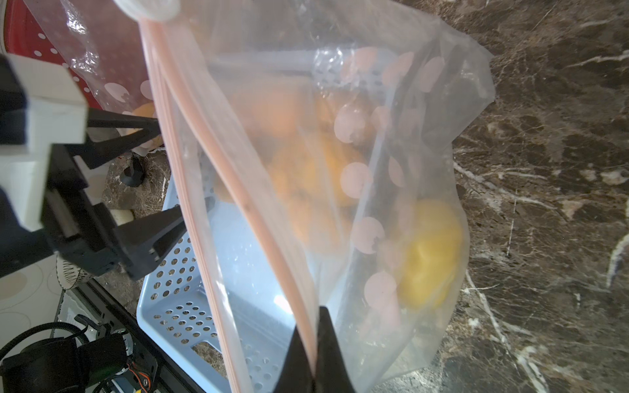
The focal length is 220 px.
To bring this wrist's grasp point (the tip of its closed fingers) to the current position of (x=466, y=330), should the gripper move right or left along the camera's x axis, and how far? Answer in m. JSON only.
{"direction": "right", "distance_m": 0.146}

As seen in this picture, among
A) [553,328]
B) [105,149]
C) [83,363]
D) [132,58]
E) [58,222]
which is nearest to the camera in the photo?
[58,222]

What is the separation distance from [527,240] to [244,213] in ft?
0.83

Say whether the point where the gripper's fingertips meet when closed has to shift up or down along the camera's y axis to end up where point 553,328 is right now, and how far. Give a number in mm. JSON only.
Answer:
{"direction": "down", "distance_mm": 55}

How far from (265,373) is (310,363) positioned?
0.23 m

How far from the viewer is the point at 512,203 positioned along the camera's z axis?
20.6cm

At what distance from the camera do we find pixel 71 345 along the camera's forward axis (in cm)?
35.0

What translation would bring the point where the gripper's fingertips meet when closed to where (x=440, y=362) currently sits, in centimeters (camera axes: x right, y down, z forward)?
(12.4, 10.2, 12.1)

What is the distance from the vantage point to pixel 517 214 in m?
0.20

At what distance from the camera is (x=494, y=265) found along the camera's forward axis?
206mm

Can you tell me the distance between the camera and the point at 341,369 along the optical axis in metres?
0.07

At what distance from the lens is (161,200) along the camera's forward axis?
0.42m

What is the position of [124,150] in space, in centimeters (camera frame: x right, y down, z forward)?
(-19.3, -4.3, 22.5)

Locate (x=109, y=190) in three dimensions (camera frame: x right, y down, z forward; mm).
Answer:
(-474, -10, 511)

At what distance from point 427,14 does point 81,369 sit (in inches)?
26.57

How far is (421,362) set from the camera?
8.65 inches

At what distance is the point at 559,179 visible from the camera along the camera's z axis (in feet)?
0.64

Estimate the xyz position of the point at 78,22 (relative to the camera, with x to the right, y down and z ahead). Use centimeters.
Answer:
(-24.2, -16.6, 22.6)

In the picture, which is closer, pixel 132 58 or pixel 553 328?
pixel 553 328

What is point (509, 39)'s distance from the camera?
0.722ft

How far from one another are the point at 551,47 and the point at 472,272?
21.1 cm

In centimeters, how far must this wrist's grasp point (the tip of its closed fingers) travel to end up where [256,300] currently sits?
24.3

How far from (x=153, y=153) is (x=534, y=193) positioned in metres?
0.59

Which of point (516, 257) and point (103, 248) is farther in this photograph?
point (516, 257)

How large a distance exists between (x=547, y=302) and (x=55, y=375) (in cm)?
60.4

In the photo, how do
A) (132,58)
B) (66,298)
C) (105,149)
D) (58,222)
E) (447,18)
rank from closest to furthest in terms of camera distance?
1. (58,222)
2. (105,149)
3. (447,18)
4. (132,58)
5. (66,298)

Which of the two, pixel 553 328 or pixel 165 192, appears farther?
pixel 165 192
